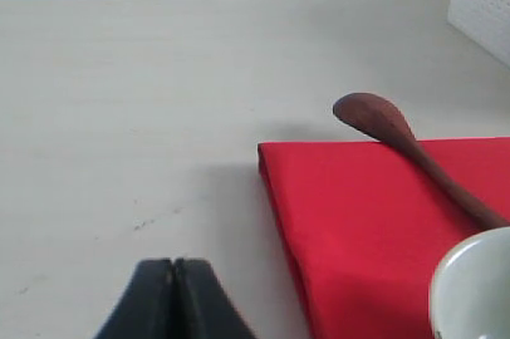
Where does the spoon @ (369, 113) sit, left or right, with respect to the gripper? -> right
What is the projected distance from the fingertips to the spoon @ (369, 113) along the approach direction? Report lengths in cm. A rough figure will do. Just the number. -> 32
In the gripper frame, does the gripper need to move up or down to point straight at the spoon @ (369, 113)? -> down
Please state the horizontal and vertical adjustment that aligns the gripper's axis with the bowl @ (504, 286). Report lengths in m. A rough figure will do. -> 0.15 right, 0.09 down
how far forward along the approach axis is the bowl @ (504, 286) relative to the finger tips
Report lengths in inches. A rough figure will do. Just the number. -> 6
